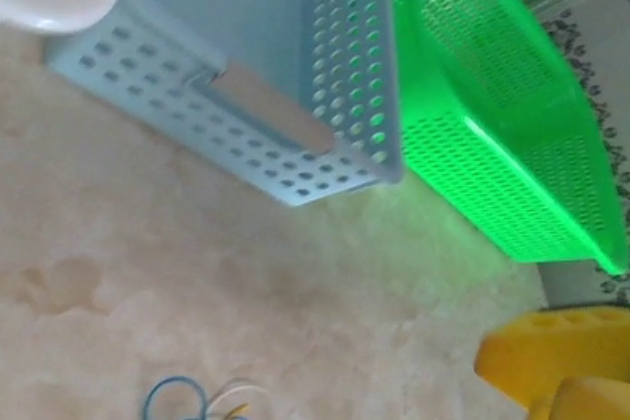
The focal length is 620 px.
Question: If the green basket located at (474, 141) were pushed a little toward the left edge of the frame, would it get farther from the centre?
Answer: no

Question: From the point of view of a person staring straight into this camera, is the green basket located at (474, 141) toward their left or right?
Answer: left

